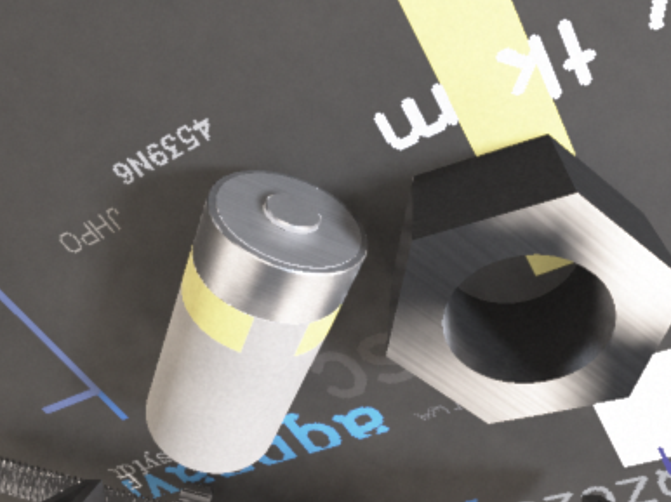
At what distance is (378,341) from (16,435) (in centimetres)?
10.0

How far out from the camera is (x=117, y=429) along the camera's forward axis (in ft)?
0.480

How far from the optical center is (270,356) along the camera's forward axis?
0.091m

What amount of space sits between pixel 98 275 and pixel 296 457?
0.064 meters

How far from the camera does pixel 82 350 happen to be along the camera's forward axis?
0.434ft

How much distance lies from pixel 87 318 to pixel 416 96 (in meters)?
0.084

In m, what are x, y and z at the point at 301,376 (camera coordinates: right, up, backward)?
(-0.006, -0.021, -0.102)

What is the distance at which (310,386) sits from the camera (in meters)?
0.130

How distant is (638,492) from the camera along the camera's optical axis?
0.445 ft

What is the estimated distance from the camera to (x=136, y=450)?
150 millimetres

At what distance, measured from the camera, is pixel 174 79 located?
94 millimetres

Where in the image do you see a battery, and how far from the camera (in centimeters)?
[251, 317], 8.6 centimeters

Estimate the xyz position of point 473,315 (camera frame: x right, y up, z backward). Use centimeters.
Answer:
(2.5, -1.1, -10.6)

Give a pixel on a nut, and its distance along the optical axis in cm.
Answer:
(550, 329), 10.2 cm

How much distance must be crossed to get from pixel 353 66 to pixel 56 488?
123mm

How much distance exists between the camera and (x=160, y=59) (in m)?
0.093
